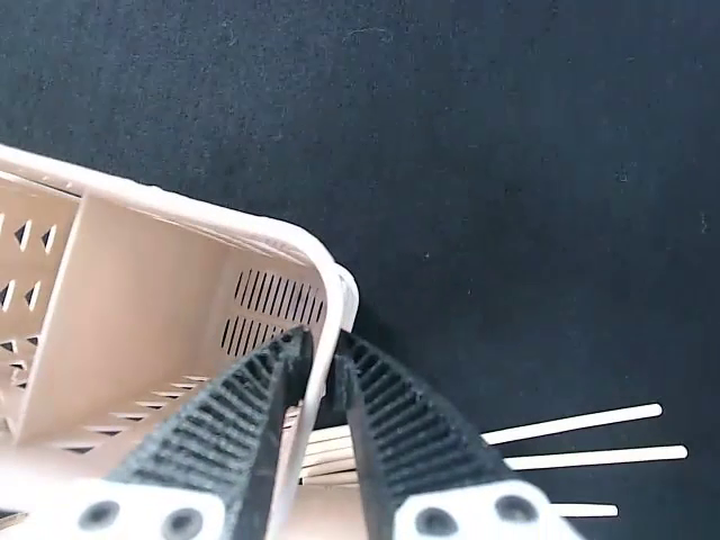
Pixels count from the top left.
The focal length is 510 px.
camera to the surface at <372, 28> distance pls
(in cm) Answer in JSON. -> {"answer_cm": 27.4}
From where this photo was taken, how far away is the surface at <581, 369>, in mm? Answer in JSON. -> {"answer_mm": 261}
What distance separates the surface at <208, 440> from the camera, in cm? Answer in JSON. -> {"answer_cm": 9.0}
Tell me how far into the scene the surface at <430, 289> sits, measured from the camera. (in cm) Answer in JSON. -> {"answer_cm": 26.7}
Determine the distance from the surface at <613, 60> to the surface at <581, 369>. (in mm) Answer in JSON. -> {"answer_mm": 160}
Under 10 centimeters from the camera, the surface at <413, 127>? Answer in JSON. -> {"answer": false}
